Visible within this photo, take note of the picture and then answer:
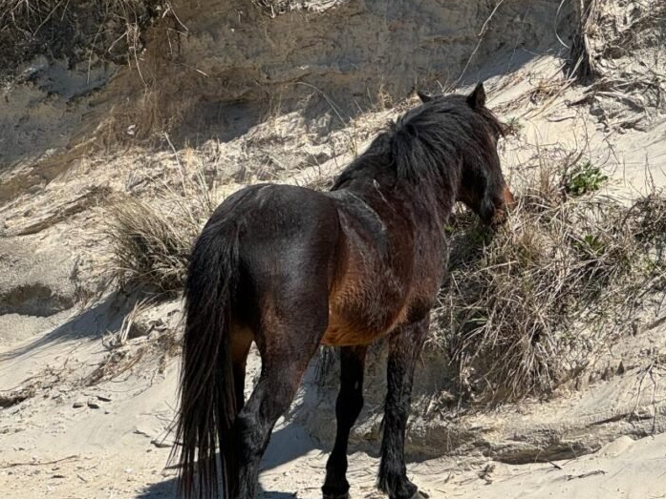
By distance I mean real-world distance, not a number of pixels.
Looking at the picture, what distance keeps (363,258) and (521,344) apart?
1.45 metres

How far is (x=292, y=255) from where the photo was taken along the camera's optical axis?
5.68 m

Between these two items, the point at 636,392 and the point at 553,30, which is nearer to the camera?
the point at 636,392

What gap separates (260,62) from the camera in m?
10.8

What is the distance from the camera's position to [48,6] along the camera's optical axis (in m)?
11.4

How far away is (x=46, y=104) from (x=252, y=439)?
6.71 meters

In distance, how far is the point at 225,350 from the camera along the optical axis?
18.6 ft

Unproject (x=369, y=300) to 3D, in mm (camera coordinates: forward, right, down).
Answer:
(6302, 202, 281)

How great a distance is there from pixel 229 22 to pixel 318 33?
3.05 ft

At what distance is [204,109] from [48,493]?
4573 millimetres

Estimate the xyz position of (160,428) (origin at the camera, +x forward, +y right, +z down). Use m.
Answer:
(8.45, -1.28, 1.33)

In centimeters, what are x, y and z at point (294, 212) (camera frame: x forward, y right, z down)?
(579, -20, -19)

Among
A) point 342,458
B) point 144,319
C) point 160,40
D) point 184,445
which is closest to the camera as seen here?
point 184,445

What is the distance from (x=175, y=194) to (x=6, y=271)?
2174mm

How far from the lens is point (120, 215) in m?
9.67

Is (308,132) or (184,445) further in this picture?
(308,132)

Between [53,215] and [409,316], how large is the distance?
533 cm

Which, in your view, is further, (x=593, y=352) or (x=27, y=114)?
(x=27, y=114)

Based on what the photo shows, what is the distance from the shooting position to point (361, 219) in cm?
640

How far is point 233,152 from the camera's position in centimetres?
1063

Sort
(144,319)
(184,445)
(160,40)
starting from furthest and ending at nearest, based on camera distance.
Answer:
(160,40) > (144,319) > (184,445)

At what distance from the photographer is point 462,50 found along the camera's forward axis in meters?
10.1

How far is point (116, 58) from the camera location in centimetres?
1110
